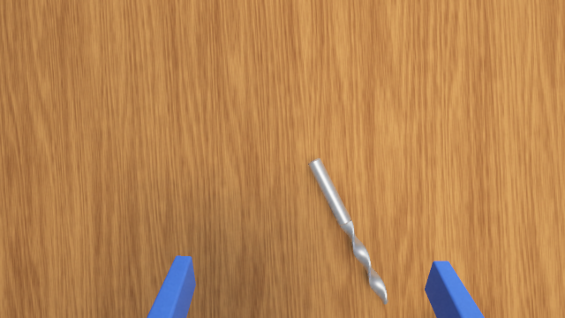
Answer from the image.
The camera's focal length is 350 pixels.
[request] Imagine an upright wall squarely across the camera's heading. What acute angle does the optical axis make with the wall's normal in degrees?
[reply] 83
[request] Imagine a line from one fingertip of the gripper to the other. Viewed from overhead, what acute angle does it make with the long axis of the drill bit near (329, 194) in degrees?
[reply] 62
